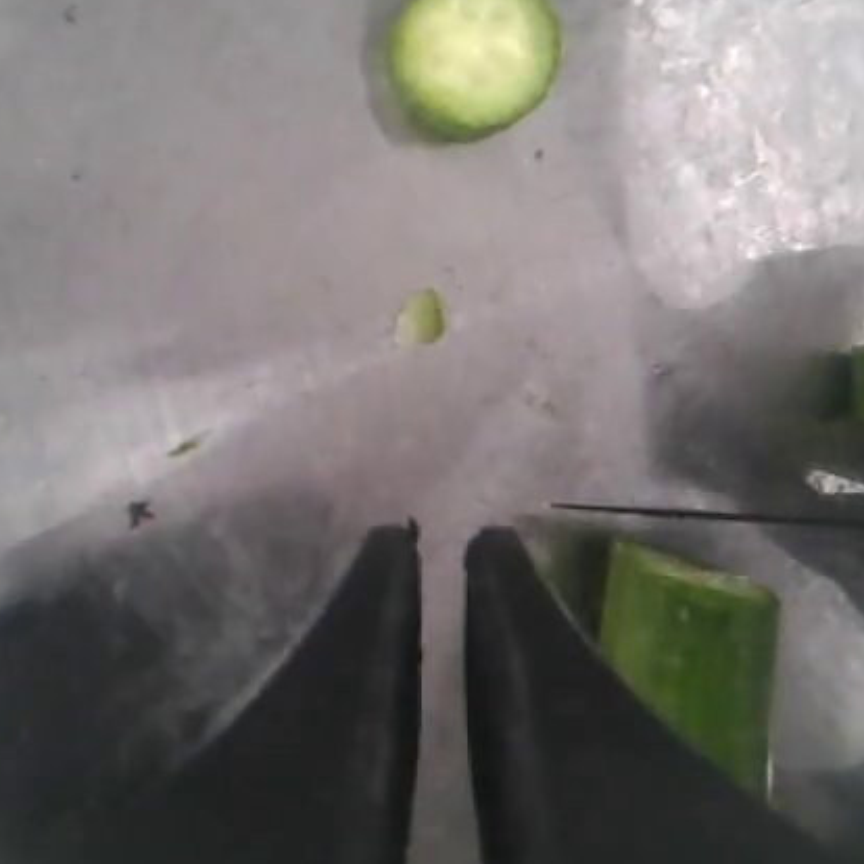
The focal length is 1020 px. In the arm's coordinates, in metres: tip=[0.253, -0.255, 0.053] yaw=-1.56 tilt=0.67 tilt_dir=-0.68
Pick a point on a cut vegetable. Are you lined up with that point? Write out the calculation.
Cut vegetable: pixel (689, 650)
Where the gripper would land if it went straight down: (367, 583)
Offset right in the picture ≈ 0.037 m
Offset up in the picture ≈ -0.007 m
Picture right, in the arm's axes = (cos(yaw), sin(yaw)) = (cos(-1.56), sin(-1.56)) = (0.011, -1.000)
Picture up, in the arm's axes = (-sin(yaw), cos(yaw)) = (1.000, 0.011)
Move = offset right × picture right + offset up × picture up = 0.037 × (0.011, -1.000) + (-0.007) × (1.000, 0.011) = (-0.007, -0.037) m
Goal = tip + move = (0.253, -0.255) + (-0.007, -0.037) = (0.246, -0.292) m
Distance to move = √((-0.007)² + (-0.037)²) = 0.038 m
Lined up (within 0.02 m)? 0.038 ≥ 0.02, so no
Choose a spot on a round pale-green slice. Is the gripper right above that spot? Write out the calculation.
Round pale-green slice: pixel (474, 51)
Where the gripper would land if it went straight down: (367, 583)
Offset right in the picture ≈ 0.007 m
Offset up in the picture ≈ 0.071 m
Picture right, in the arm's axes = (cos(yaw), sin(yaw)) = (cos(-1.56), sin(-1.56)) = (0.011, -1.000)
Picture up, in the arm's axes = (-sin(yaw), cos(yaw)) = (1.000, 0.011)
Move = offset right × picture right + offset up × picture up = 0.007 × (0.011, -1.000) + 0.071 × (1.000, 0.011) = (0.071, -0.006) m
Goal = tip + move = (0.253, -0.255) + (0.071, -0.006) = (0.324, -0.261) m
Distance to move = √(0.071² + (-0.006)²) = 0.071 m
Lined up (within 0.02 m)? 0.071 ≥ 0.02, so no
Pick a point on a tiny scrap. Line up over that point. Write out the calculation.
Tiny scrap: pixel (418, 314)
Where the gripper would land if it went straight down: (367, 583)
Offset right in the picture ≈ 0.007 m
Offset up in the picture ≈ 0.038 m
Picture right, in the arm's axes = (cos(yaw), sin(yaw)) = (cos(-1.56), sin(-1.56)) = (0.011, -1.000)
Picture up, in the arm's axes = (-sin(yaw), cos(yaw)) = (1.000, 0.011)
Move = offset right × picture right + offset up × picture up = 0.007 × (0.011, -1.000) + 0.038 × (1.000, 0.011) = (0.038, -0.007) m
Goal = tip + move = (0.253, -0.255) + (0.038, -0.007) = (0.291, -0.262) m
Distance to move = √(0.038² + (-0.007)²) = 0.039 m
Lined up to begin with (within 0.02 m)? 0.039 ≥ 0.02, so no
